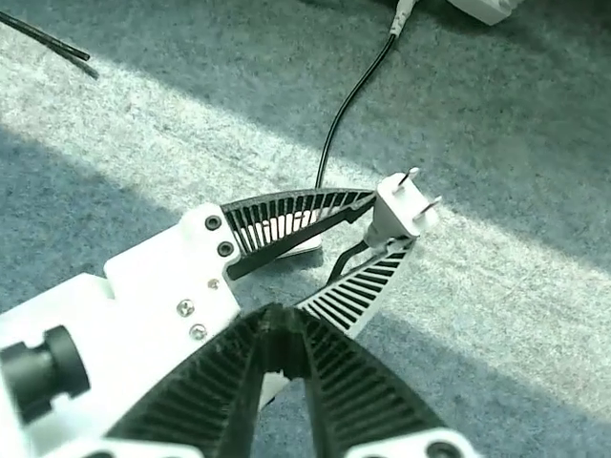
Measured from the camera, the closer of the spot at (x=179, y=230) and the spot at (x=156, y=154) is the spot at (x=179, y=230).
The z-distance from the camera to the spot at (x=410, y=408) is 84 mm.
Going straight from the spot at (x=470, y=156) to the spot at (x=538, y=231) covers 68 mm.
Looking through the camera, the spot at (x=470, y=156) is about 297 mm away.
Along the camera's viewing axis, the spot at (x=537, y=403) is 277 mm out.
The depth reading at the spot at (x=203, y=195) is 293 mm.
